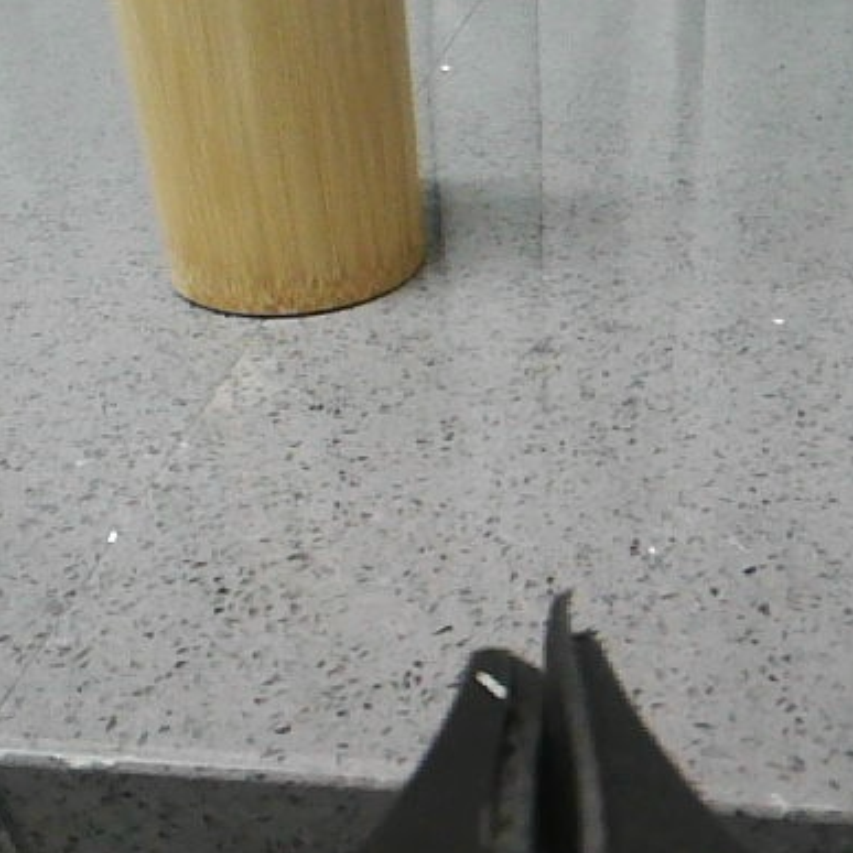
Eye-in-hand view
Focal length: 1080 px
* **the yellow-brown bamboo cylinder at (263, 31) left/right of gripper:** left
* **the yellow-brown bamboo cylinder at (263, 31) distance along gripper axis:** 8 inches
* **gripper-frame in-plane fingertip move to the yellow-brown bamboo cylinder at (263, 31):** 3 inches left and 3 inches up
